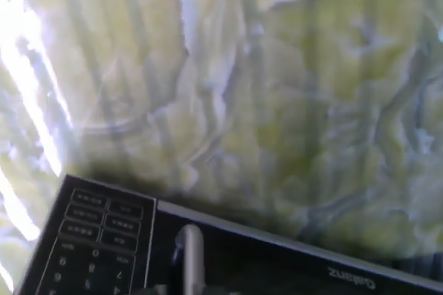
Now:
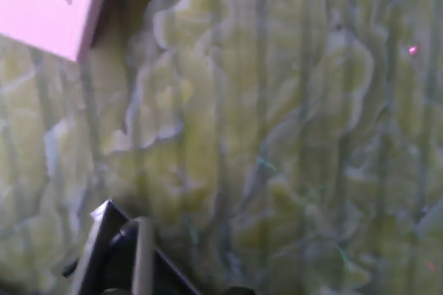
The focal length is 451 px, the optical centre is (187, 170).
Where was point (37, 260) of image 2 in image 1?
[177, 154]
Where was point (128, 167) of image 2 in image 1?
[292, 26]
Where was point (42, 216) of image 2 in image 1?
[180, 101]
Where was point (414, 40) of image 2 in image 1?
out of view
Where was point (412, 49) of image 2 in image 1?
out of view
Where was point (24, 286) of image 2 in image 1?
[164, 183]
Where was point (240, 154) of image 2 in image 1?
out of view
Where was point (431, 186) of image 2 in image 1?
out of view
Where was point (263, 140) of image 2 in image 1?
out of view
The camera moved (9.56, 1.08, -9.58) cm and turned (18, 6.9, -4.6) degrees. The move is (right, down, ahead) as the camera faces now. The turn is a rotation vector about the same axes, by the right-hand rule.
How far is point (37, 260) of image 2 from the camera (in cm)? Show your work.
In image 1: (177, 154)
Lens distortion: small
With the camera's turn undone = (177, 154) rotated by (-18, -6.9, 4.6) degrees = (116, 297)
Disparity in x = 116 - 37 = 79 px
Pixels from centre = 116 - 187 = -71 px
Depth = (focal length · move right - pixels from centre · move ahead) / disparity = (451 · 9.56 - (-71) · (-9.58)) / 79 = (4311.56 - 680.18) / 79 = 3631.38 / 79 = 46.0 cm
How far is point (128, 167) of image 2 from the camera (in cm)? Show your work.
In image 1: (292, 26)
Lens distortion: small
With the camera's turn undone = (292, 26) rotated by (-18, -6.9, 4.6) degrees = (237, 180)
Disparity in x = 237 - 128 = 109 px
Pixels from centre = 237 - 187 = 50 px
Depth = (focal length · move right - pixels from centre · move ahead) / disparity = (451 · 9.56 - 50 · (-9.58)) / 109 = (4311.56 - (-479)) / 109 = 4790.56 / 109 = 44.0 cm
